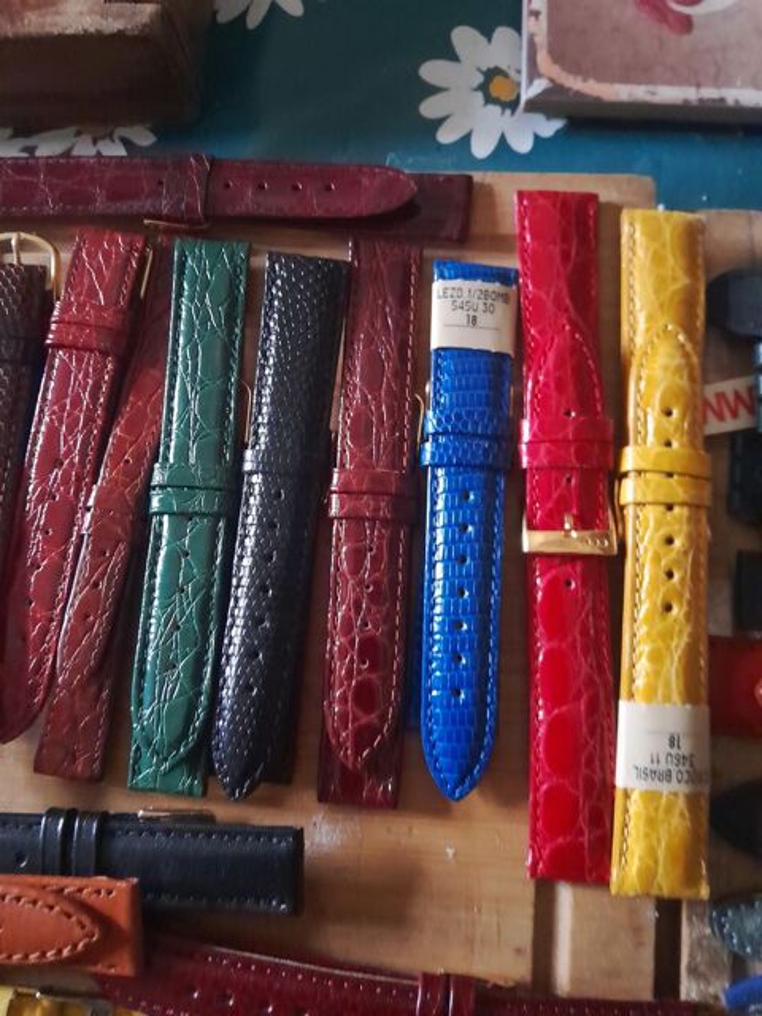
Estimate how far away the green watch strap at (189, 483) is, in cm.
16.2
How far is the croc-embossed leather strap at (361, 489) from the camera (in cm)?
16.2
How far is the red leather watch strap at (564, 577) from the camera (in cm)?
16.2
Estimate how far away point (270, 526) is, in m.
0.158
